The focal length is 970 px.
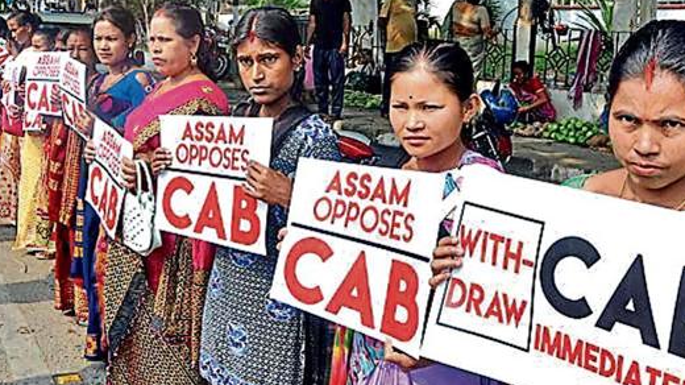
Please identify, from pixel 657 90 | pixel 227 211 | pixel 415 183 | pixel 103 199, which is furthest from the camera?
pixel 103 199

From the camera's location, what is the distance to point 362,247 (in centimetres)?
230

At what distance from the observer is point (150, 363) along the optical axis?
11.1 ft

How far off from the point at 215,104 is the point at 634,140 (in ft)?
5.87

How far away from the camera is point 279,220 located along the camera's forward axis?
2.77 metres

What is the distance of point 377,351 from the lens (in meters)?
2.34

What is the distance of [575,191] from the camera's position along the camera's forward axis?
6.18 ft

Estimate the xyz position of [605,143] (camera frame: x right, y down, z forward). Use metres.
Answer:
(2.66, -0.50, 9.89)

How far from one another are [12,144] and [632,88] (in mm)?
6018

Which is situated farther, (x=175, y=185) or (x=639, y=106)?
(x=175, y=185)

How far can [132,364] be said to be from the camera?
3452 millimetres

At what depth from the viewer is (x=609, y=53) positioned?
11.5 metres

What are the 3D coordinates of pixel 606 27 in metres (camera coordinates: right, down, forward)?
(3.48, -2.18, 12.86)

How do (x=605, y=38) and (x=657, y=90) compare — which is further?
(x=605, y=38)

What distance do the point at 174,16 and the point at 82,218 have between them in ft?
5.64

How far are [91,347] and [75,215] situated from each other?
0.69 metres

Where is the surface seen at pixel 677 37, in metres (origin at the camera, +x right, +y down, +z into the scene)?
(0.61, -0.28, 1.76)

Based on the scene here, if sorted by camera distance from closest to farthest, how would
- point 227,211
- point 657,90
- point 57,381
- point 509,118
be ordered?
point 657,90, point 227,211, point 57,381, point 509,118

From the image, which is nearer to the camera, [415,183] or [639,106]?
[639,106]

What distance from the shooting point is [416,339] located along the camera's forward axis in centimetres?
213

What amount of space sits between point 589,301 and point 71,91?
10.5 feet

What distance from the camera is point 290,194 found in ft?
8.78

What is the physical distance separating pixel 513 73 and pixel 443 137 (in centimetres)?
906
